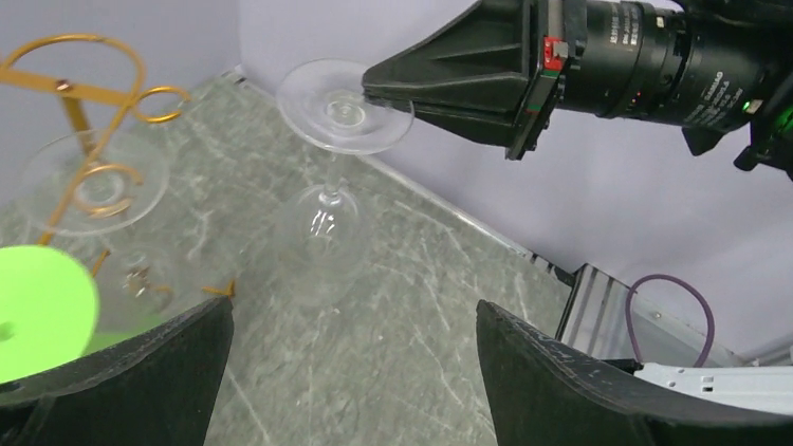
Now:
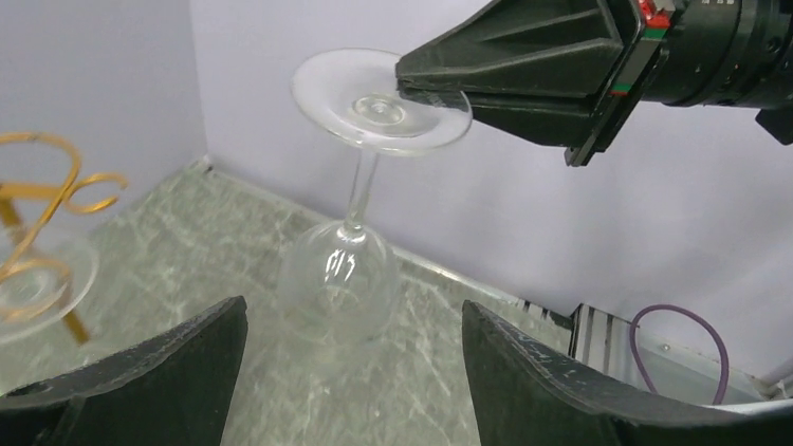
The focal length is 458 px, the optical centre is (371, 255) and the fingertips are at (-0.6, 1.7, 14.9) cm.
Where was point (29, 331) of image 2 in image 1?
[108, 228]
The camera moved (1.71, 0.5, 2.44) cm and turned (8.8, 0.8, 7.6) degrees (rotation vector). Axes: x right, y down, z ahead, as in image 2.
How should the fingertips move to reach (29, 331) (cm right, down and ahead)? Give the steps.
In image 1: (108, 228)
Lens distortion: small
Without the rotation = (108, 228) rotated by (-8.8, -0.8, -7.6) degrees = (101, 335)
Shift in x = 101 - 29 = 72 px
Pixels from centre = 101 - 371 = -270 px
Depth = (focal length · move right - pixels from centre · move ahead) / shift = (458 · 1.71 - (-270) · 2.44) / 72 = (783.18 - (-658.8)) / 72 = 1441.98 / 72 = 20.0 cm
Right of the camera ≈ -15.1 cm
Down from the camera ≈ 3.4 cm
From the fingertips = (right, down, depth) - fingertips = (-15.1, 3.4, 20.0) - (-0.6, 1.7, 14.9) = (-14.5, 1.7, 5.1) cm
Would closing now pinch that exact spot? no
